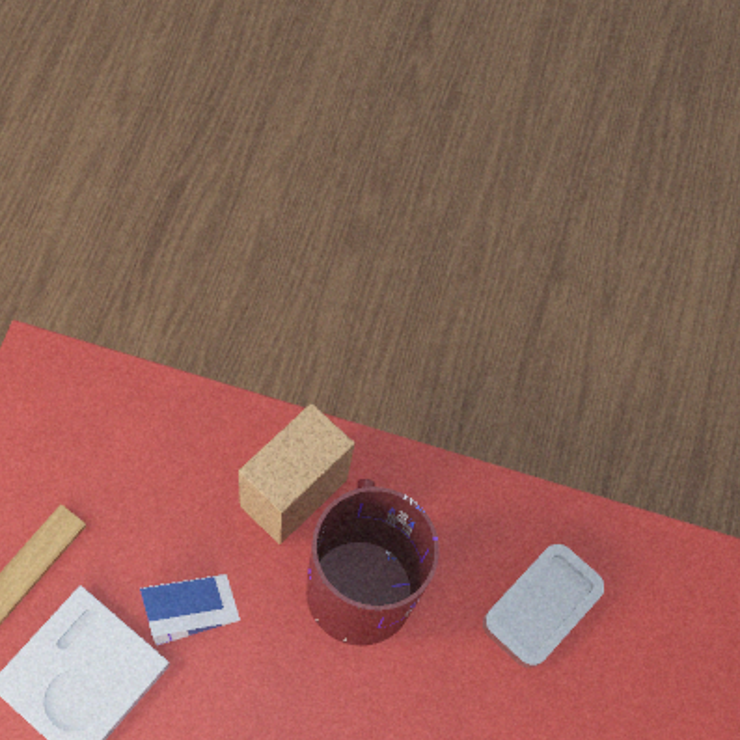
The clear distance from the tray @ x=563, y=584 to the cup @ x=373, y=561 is 59 mm.
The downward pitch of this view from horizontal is 66°.
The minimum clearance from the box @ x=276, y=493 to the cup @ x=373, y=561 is 29 mm.
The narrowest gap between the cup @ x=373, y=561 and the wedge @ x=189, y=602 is 57 mm.
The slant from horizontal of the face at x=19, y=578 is 1°.
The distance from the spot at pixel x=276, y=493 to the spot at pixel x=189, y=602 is 124 mm.
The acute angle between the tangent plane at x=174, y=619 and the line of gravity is 61°.
